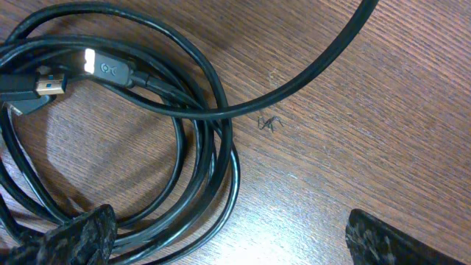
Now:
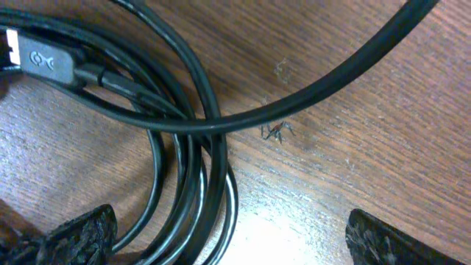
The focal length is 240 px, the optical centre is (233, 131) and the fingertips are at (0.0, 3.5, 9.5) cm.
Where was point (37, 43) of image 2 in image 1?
[107, 58]
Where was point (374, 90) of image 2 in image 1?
[342, 92]
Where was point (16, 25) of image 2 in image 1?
[93, 46]
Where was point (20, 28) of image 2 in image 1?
[96, 48]
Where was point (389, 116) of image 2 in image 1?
[355, 113]
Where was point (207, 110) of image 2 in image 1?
[219, 102]
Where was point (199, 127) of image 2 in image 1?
[212, 114]
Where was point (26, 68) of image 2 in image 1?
[96, 74]
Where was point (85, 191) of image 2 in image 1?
[123, 168]
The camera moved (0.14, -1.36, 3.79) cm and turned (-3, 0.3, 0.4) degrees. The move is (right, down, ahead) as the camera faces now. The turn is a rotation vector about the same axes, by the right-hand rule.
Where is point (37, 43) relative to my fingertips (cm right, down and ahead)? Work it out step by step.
Same point in image 1: (107, 58)
Lens distortion: small
Corrected for the turn = (107, 58) rotated by (3, -0.3, -0.4) degrees = (103, 45)
Disparity in x = 103 - 37 = 66 px
Pixels from centre = 103 - 233 = -130 px
Depth = (focal length * move right - pixels from centre * move ahead) / disparity = (240 * 0.14 - (-130) * 3.79) / 66 = (33.6 - (-492.7)) / 66 = 526.3 / 66 = 8.0 cm
Right of the camera = (x - centre x) * depth / focal length = (37 - 233) * 8.0 / 240 = -6.5 cm
Down from the camera = (y - centre y) * depth / focal length = (43 - 131) * 8.0 / 240 = -2.9 cm
Offset = (right, down, depth) - fingertips = (-6.5, -2.9, 8.0) - (0.0, 3.5, 9.5) = (-6.5, -6.4, -1.5) cm
Between the fingers? no
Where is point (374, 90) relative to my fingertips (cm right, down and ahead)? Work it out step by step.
Same point in image 1: (342, 92)
Lens distortion: small
Corrected for the turn = (342, 92) rotated by (3, -0.3, -0.4) degrees = (341, 78)
Disparity in x = 341 - 374 = -33 px
Pixels from centre = 341 - 233 = 108 px
Depth = (focal length * move right - pixels from centre * move ahead) / disparity = (240 * 0.14 - 108 * 3.79) / (-33) = (33.6 - 409.32) / (-33) = -375.72 / (-33) = 11.4 cm
Right of the camera = (x - centre x) * depth / focal length = (374 - 233) * 11.4 / 240 = 6.7 cm
Down from the camera = (y - centre y) * depth / focal length = (90 - 131) * 11.4 / 240 = -1.9 cm
Offset = (right, down, depth) - fingertips = (6.7, -1.9, 11.4) - (0.0, 3.5, 9.5) = (6.7, -5.4, 1.9) cm
Between the fingers? no
